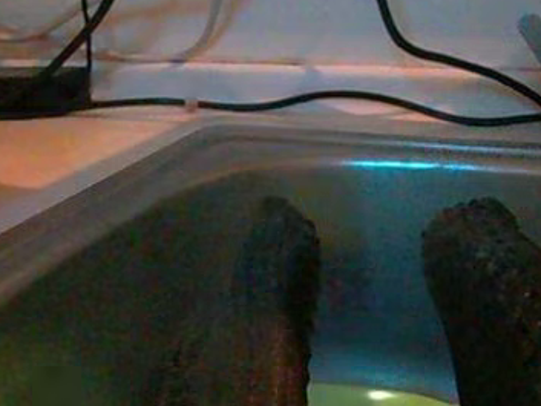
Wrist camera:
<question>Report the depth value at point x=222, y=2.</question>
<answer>49.5 cm</answer>
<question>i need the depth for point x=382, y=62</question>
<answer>46.8 cm</answer>
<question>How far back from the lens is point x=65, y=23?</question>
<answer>53.8 cm</answer>
